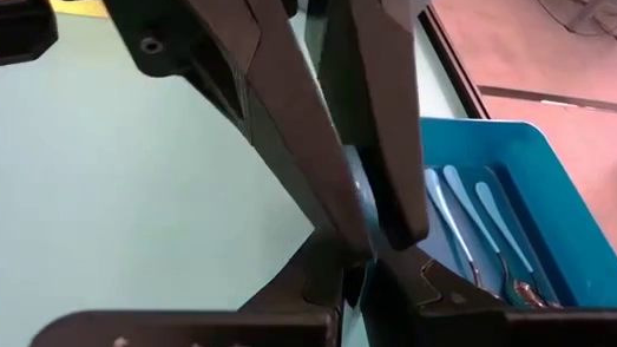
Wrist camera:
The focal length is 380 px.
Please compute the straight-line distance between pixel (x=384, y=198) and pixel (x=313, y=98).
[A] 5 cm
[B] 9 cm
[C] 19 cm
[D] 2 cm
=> [D] 2 cm
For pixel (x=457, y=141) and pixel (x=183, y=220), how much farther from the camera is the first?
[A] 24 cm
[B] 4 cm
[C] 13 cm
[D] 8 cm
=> [D] 8 cm
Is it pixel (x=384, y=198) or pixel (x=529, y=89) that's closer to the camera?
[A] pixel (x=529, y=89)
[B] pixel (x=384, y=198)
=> [B] pixel (x=384, y=198)
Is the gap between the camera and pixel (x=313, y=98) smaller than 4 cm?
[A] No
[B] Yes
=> [A] No
